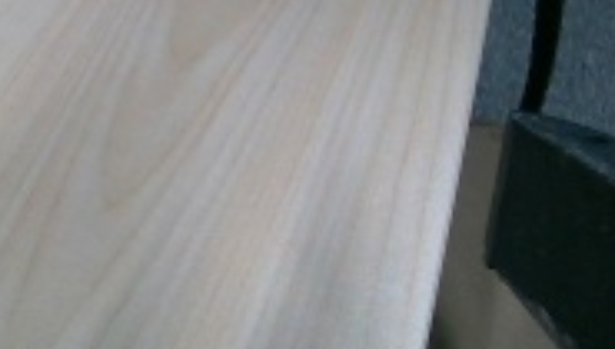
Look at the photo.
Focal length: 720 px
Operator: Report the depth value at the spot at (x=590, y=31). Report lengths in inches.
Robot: 40.4 inches
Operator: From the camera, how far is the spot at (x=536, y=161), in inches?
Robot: 3.9 inches
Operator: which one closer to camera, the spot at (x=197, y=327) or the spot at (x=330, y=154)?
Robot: the spot at (x=197, y=327)
